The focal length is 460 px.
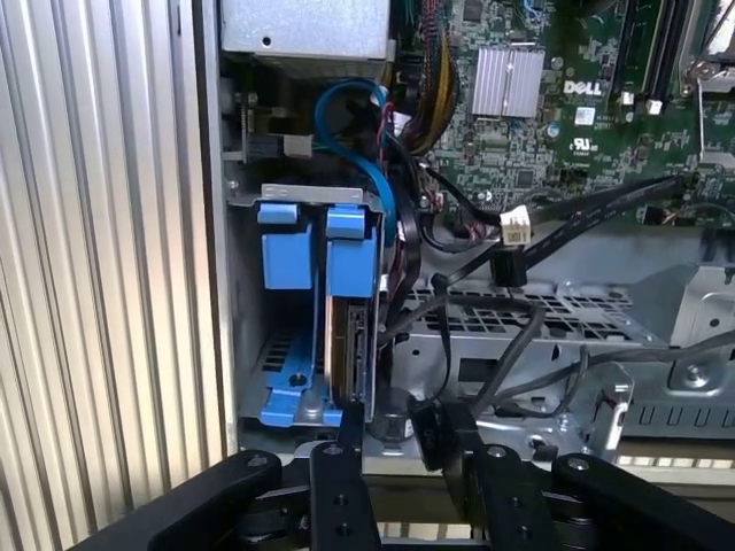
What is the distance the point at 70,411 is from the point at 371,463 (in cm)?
33.5

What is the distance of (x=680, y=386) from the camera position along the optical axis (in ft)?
0.961

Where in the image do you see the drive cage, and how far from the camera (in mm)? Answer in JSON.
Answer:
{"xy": [301, 193], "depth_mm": 197}

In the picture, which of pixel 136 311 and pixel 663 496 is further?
pixel 136 311

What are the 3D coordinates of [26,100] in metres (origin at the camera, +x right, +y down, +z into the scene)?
(-0.251, -0.132, 0.330)

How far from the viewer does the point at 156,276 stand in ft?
1.220

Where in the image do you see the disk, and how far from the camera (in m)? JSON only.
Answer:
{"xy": [346, 340], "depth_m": 0.221}

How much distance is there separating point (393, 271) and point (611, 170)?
0.618 feet

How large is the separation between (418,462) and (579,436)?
0.107m

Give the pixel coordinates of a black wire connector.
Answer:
(427, 434)

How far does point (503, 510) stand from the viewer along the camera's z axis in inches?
3.47

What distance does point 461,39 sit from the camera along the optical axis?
299 mm

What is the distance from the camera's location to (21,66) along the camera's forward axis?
0.323 m

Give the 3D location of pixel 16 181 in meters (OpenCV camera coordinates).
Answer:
(-0.273, -0.076, 0.348)

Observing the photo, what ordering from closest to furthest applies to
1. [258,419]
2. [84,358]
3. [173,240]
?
[258,419], [173,240], [84,358]

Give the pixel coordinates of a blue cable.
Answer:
(383,188)

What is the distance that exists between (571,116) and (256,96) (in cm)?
22.4

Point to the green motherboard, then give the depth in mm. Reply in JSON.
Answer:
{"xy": [574, 80], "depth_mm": 307}

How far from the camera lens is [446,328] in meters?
0.277

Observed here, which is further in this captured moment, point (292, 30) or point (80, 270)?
point (80, 270)

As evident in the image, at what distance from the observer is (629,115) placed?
1.009 ft

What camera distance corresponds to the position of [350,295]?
21.1 centimetres
